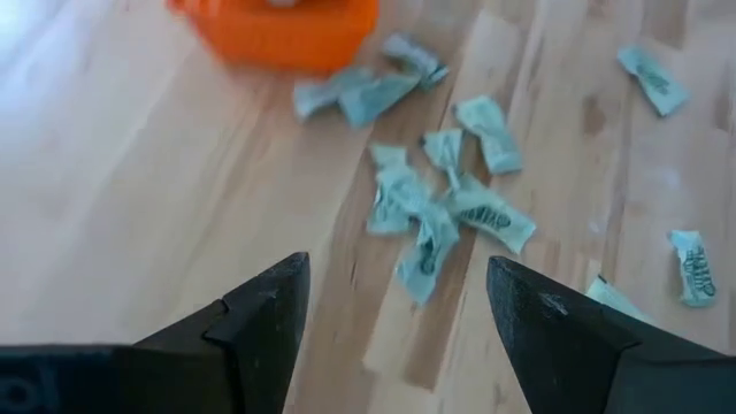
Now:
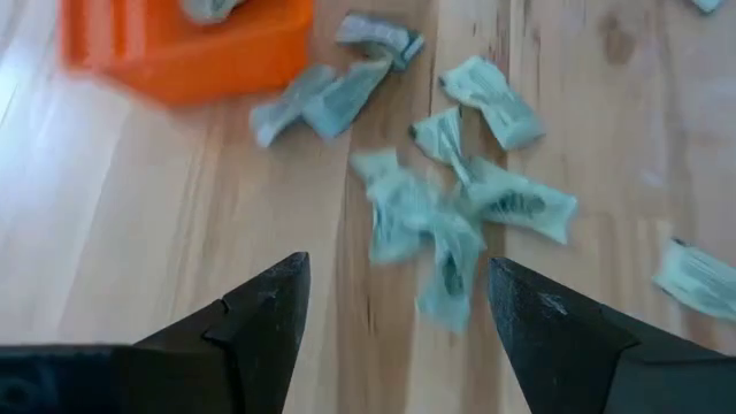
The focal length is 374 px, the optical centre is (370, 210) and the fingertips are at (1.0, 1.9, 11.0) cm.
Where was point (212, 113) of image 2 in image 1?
[262, 78]
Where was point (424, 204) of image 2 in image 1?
[420, 196]
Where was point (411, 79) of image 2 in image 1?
[431, 98]
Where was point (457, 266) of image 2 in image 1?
[433, 250]
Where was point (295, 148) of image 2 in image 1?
[326, 124]
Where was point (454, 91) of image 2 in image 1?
[463, 118]
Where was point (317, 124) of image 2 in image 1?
[349, 112]
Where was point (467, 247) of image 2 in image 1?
[445, 238]
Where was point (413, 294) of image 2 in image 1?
[393, 265]
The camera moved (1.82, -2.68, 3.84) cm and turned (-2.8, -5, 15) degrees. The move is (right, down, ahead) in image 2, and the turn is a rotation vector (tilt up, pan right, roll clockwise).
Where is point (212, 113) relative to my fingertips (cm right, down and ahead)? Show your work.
In image 1: (262, 78)
Lens distortion: small
Corrected for the turn = (262, 78) rotated by (2.8, 5, -15) degrees = (262, 89)
Parallax in x = 262 - 212 = 50 px
Pixels from centre = 262 - 370 = -108 px
Depth = (focal length * move right - pixels from centre * move ahead) / parallax = (374 * 1.82 - (-108) * 3.84) / 50 = (680.68 - (-414.72)) / 50 = 1095.4 / 50 = 21.9 cm
Right of the camera = (x - centre x) * depth / focal length = (212 - 370) * 21.9 / 374 = -9.3 cm
Down from the camera = (y - centre y) * depth / focal length = (113 - 210) * 21.9 / 374 = -5.7 cm
Offset = (right, down, depth) - fingertips = (-9.3, -5.7, 21.9) - (1.0, 1.9, 11.0) = (-10.3, -7.6, 10.9) cm
If I closed now, would that point be between the fingertips? no
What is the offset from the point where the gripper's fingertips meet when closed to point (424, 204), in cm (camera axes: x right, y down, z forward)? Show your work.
In image 1: (420, 196)
Lens distortion: small
Corrected for the turn = (420, 196) rotated by (2.8, 5, -15) degrees = (446, 160)
Parallax in y = 160 - 204 = -44 px
Pixels from centre = 160 - 210 = -50 px
Depth = (focal length * move down - pixels from centre * move ahead) / parallax = (374 * (-2.68) - (-50) * 3.84) / (-44) = (-1002.32 - (-192)) / (-44) = -810.32 / (-44) = 18.4 cm
Right of the camera = (x - centre x) * depth / focal length = (424 - 370) * 18.4 / 374 = 2.7 cm
Down from the camera = (y - centre y) * depth / focal length = (204 - 210) * 18.4 / 374 = -0.3 cm
Offset = (right, down, depth) - fingertips = (2.7, -0.3, 18.4) - (1.0, 1.9, 11.0) = (1.7, -2.2, 7.4) cm
If I closed now, would that point be between the fingertips? no
